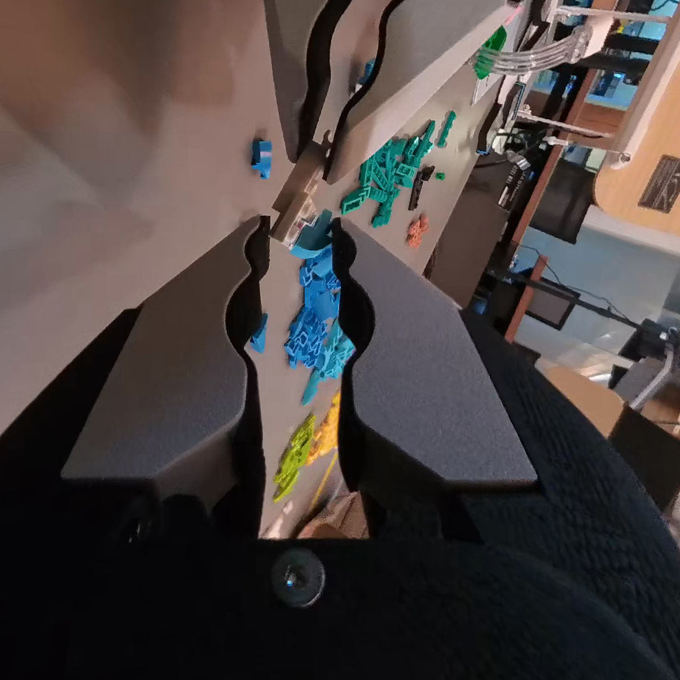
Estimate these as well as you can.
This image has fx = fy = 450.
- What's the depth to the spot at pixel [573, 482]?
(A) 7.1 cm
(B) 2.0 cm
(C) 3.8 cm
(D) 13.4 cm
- A
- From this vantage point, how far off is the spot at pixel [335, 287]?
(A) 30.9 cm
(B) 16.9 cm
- A
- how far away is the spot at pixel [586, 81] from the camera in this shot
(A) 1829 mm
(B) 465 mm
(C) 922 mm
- A
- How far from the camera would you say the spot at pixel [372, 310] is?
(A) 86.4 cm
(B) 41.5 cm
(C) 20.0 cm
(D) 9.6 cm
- D
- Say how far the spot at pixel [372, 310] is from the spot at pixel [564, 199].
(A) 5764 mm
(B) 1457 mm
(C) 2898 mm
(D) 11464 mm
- C
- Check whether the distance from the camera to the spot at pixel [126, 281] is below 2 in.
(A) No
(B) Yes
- A
